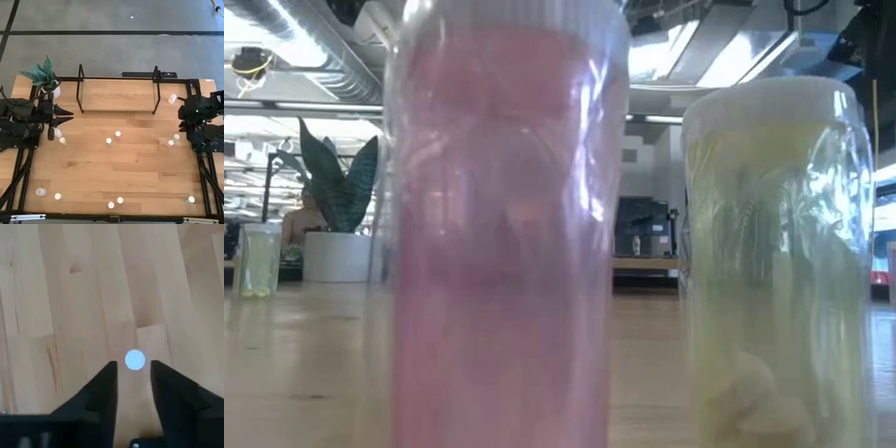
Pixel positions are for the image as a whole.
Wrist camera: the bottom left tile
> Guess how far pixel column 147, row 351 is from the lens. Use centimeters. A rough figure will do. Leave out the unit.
32
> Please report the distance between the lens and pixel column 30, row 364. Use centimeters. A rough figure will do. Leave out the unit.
36
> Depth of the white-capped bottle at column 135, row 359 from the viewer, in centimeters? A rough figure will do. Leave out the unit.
26
